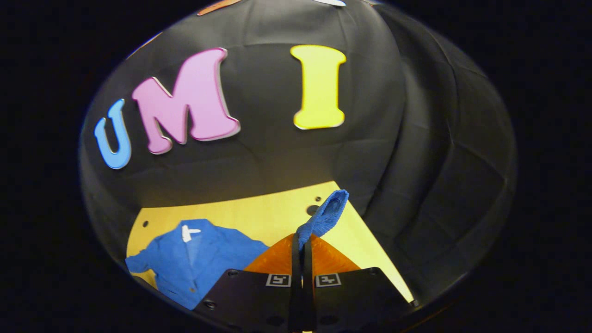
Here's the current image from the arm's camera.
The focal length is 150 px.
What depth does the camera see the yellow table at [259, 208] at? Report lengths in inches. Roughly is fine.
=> About 21 in
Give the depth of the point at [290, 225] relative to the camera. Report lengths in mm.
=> About 464 mm
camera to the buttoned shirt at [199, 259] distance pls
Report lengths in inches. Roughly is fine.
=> About 12 in
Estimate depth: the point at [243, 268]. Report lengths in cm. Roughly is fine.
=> About 31 cm
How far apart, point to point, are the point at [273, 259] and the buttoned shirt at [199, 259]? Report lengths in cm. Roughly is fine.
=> About 45 cm
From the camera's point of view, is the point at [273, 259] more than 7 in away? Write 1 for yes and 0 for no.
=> 0
